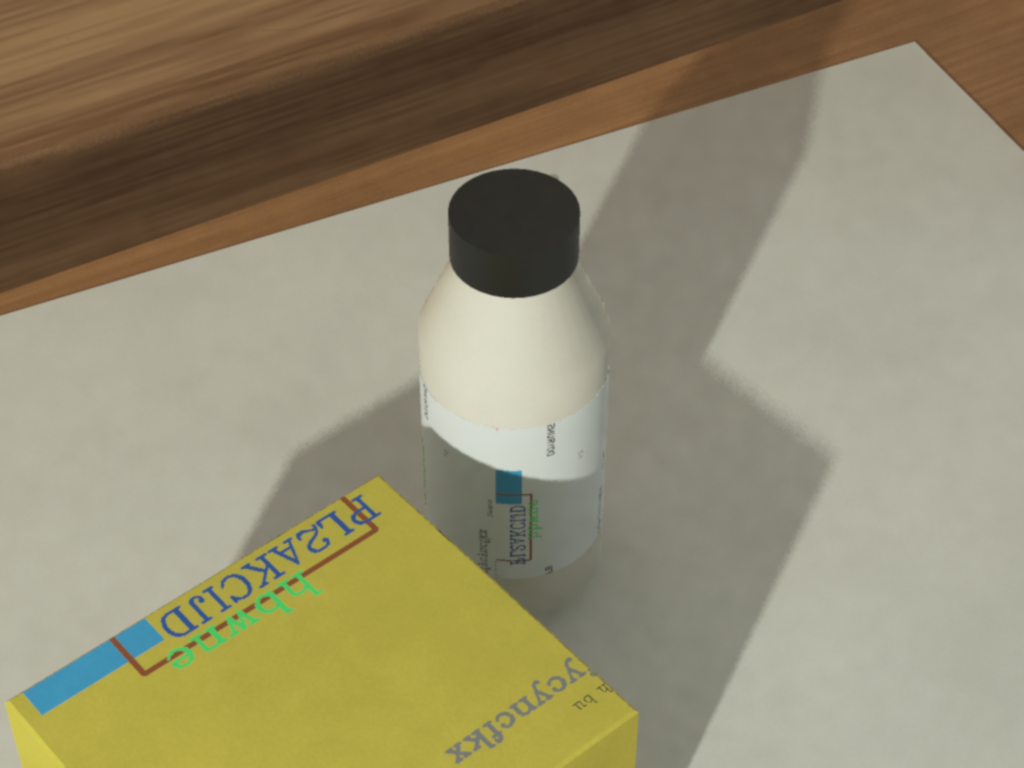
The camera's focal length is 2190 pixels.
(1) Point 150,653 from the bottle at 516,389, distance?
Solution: 4.1 in.
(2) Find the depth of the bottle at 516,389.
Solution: 19.9 in.
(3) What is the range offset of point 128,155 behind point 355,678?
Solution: 21.6 in.
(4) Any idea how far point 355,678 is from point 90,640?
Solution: 4.9 in.
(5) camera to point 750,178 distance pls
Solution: 27.0 in.
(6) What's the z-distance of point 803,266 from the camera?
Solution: 25.9 in.
